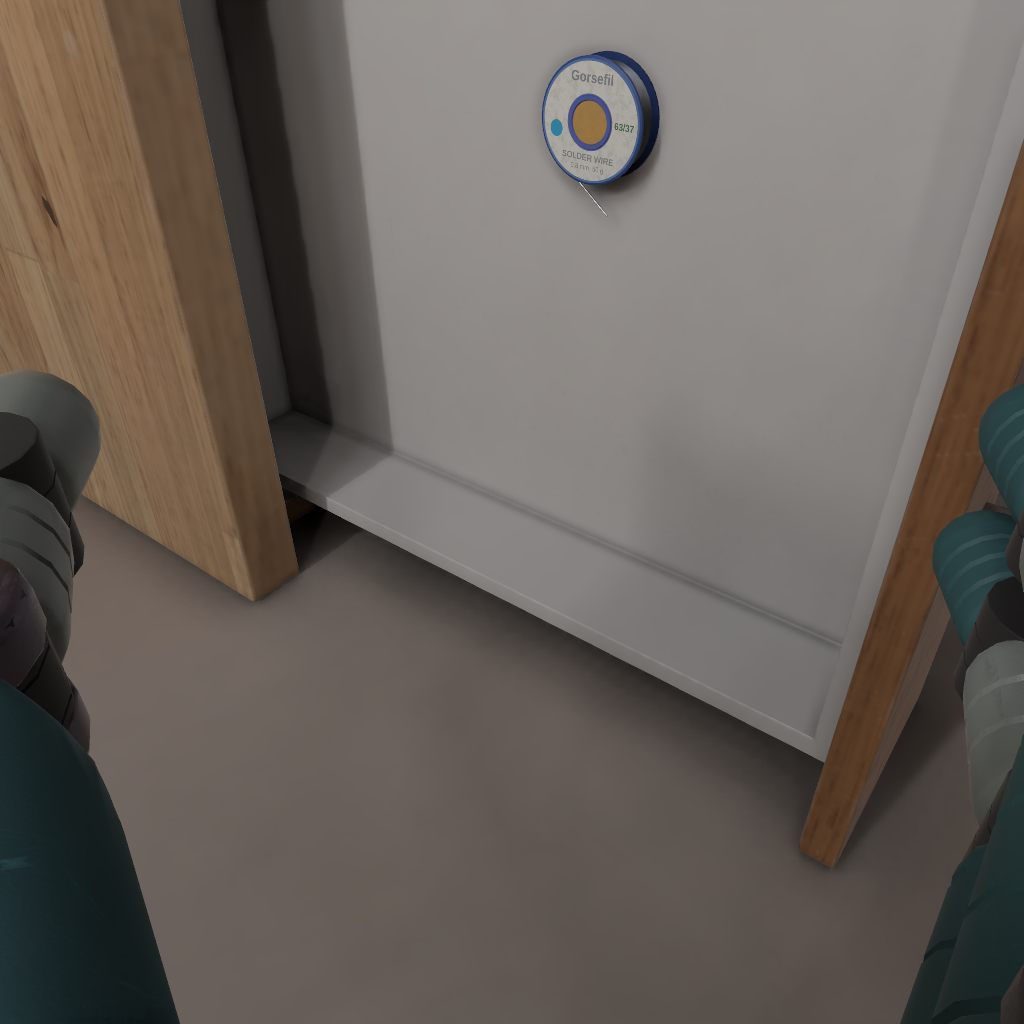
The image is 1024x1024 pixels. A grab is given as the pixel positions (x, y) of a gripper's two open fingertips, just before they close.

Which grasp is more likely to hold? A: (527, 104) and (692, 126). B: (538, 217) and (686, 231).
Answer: A

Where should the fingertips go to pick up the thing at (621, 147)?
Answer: [[584, 26], [624, 200]]

